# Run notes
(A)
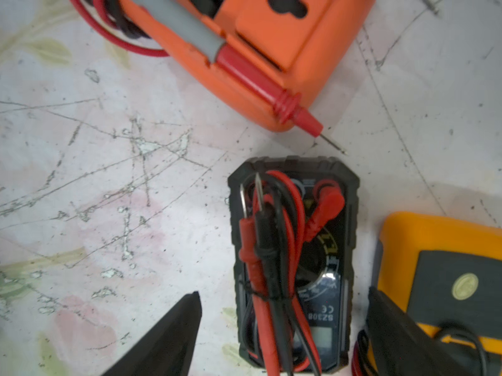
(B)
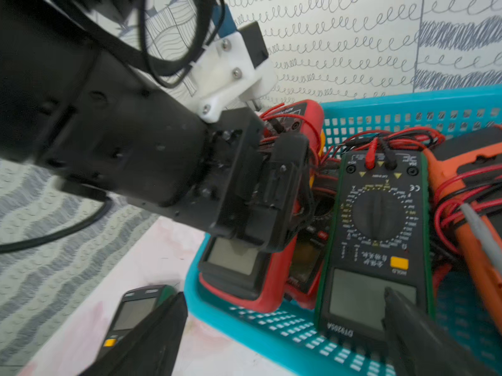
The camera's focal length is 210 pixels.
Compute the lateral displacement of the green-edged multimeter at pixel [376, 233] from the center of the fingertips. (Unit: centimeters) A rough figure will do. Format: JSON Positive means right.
{"right_cm": 8}
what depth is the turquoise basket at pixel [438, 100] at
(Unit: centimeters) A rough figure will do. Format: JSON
{"estimate_cm": 22}
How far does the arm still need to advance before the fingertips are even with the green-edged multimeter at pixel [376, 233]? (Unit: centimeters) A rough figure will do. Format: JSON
{"estimate_cm": 8}
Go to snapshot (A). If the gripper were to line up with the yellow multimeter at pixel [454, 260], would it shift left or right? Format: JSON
{"estimate": "right"}
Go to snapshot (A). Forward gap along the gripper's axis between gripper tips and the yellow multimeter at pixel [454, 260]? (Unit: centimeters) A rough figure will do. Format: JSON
{"estimate_cm": 1}
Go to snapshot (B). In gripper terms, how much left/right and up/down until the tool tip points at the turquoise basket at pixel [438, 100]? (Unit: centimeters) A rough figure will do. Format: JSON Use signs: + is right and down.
{"right_cm": 16, "down_cm": -6}
